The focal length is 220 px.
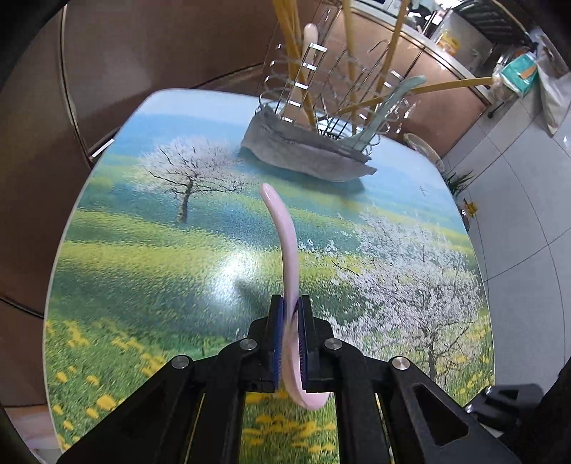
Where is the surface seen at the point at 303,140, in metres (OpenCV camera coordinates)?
(0.013, -0.103, 0.204)

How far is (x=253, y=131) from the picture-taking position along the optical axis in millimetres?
205

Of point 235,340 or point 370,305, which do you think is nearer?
point 235,340

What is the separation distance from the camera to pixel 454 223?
32.9 centimetres

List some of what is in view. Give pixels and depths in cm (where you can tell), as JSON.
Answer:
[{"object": "table", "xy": [150, 257], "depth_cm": 15.2}, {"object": "pink spoon", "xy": [284, 243]}, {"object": "wire utensil rack", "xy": [332, 104]}, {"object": "grey folded cloth", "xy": [307, 150], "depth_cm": 21.0}, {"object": "tiled floor", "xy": [528, 200]}]

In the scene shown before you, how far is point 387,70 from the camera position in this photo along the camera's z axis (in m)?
0.17

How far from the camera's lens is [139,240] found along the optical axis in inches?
6.05

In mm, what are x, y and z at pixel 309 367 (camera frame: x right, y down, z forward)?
(7, 45, 71)

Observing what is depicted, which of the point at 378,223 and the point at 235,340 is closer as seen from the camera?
the point at 235,340

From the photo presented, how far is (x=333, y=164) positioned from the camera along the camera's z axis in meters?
0.22

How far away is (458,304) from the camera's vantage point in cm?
24.0

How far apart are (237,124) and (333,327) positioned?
264mm

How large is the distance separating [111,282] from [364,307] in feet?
0.73

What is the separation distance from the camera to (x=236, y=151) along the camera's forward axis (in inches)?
9.12

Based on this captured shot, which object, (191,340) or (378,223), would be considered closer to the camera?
(191,340)

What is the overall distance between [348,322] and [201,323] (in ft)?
0.41

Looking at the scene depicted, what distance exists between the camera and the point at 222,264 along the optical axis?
0.17 metres

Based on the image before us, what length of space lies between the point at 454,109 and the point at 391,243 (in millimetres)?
1136
